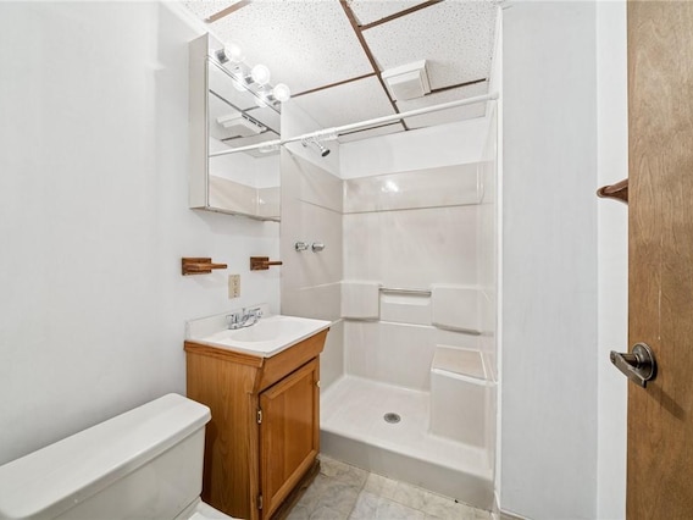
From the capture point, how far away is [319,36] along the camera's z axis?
1269 mm

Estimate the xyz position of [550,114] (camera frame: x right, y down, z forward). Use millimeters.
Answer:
(747, -532, 961)

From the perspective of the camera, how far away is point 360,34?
126 centimetres

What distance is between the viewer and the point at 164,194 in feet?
3.68

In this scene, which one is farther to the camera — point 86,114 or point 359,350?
point 359,350

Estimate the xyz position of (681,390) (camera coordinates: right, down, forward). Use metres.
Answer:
(0.53, 0.21, 0.42)

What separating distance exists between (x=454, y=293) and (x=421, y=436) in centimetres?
101

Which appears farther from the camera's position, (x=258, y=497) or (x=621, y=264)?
(x=258, y=497)

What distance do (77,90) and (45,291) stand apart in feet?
2.15

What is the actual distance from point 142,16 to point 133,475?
5.25 ft

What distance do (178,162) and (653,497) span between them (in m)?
1.71

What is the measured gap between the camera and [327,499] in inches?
53.6

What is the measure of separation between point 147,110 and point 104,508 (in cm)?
129

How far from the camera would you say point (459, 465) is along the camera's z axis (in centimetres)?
138

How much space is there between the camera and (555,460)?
3.15ft

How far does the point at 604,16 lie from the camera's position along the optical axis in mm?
869

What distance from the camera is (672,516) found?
16.7 inches

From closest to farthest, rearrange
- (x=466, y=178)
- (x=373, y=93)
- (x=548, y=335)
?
(x=548, y=335)
(x=373, y=93)
(x=466, y=178)

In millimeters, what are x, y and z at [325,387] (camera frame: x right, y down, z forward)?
(-169, 1019, 2121)

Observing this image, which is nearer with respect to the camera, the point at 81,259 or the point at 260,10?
the point at 81,259

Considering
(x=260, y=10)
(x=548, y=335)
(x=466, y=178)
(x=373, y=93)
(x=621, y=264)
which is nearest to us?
(x=621, y=264)

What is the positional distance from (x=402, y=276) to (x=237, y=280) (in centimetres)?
137

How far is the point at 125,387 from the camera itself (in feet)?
3.25
